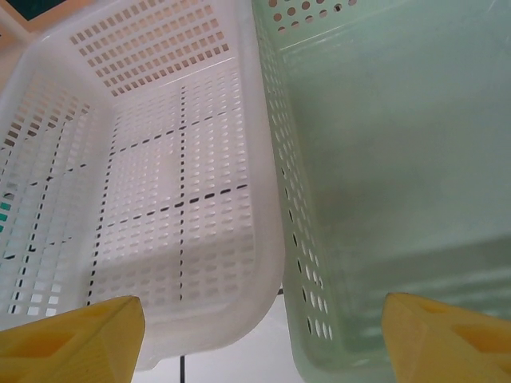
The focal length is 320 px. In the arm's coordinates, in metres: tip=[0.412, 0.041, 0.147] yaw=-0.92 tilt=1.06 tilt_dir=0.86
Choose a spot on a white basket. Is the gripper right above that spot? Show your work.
White basket: at (139, 183)
Spot straight below the gripper: (311, 338)
Offset right in the image ≈ -0.180 m
Offset up in the image ≈ 0.167 m
Image right, in the arm's axes = (cos(yaw), sin(yaw)) = (cos(-0.92), sin(-0.92)) = (0.606, -0.796)
Image up, in the arm's axes = (-sin(yaw), cos(yaw)) = (0.796, 0.606)
Move = offset right × image right + offset up × image up = -0.180 × (0.606, -0.796) + 0.167 × (0.796, 0.606) = (0.024, 0.244) m
New position = tip + move = (0.412, 0.041) + (0.024, 0.244) = (0.436, 0.285) m
Length of the move = √(0.024² + 0.244²) = 0.245 m
Lined up (within 0.02 m)? 0.245 ≥ 0.02, so no
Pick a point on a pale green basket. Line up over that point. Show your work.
Pale green basket: at (389, 91)
Spot straight below the gripper: (311, 338)
Offset right in the image ≈ 0.077 m
Offset up in the image ≈ 0.200 m
Image right, in the arm's axes = (cos(yaw), sin(yaw)) = (cos(-0.92), sin(-0.92)) = (0.606, -0.796)
Image up, in the arm's axes = (-sin(yaw), cos(yaw)) = (0.796, 0.606)
Move = offset right × image right + offset up × image up = 0.077 × (0.606, -0.796) + 0.200 × (0.796, 0.606) = (0.206, 0.060) m
New position = tip + move = (0.412, 0.041) + (0.206, 0.060) = (0.618, 0.101) m
Length of the move = √(0.206² + 0.060²) = 0.215 m
Lined up to begin with (within 0.02 m)? 0.215 ≥ 0.02, so no
